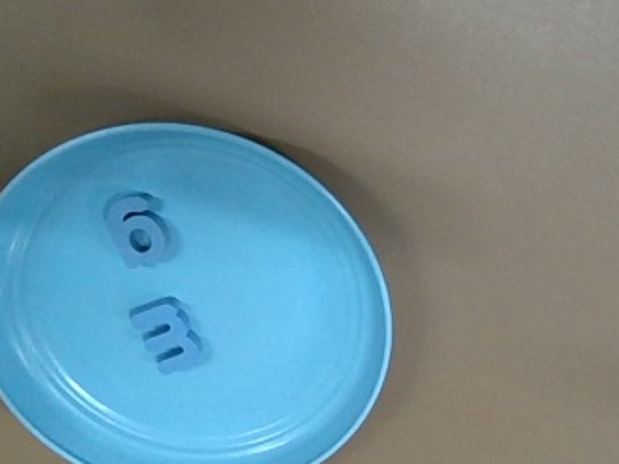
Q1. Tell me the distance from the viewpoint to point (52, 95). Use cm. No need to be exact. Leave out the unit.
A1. 33

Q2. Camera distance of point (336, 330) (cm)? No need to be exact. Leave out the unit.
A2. 36

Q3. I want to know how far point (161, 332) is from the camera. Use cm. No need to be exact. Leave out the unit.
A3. 36

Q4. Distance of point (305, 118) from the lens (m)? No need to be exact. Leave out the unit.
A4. 0.33

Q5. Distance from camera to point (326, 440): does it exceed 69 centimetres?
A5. no

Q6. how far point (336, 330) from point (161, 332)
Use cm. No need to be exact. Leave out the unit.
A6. 8

